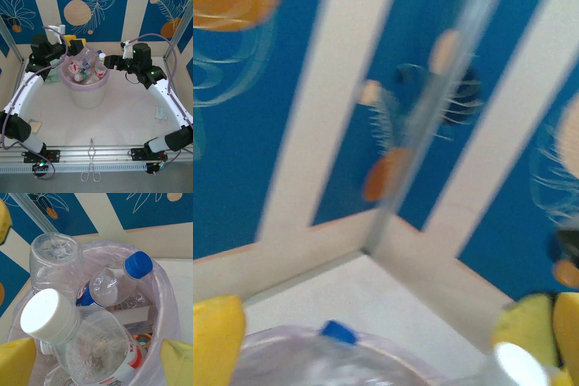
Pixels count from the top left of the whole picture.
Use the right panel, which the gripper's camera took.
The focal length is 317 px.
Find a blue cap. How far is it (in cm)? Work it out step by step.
Location: (336, 329)
Edges: (323, 326), (358, 338)
Size in the image = √((358 − 323)² + (338 − 326)²) = 37 px
Real size ≈ 2.9 cm
Depth = focal length × real size / size in the image = 317 × 2.9 / 37 = 24.8 cm
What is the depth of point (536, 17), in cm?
65.1
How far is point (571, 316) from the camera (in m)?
0.083
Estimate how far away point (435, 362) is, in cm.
66.4
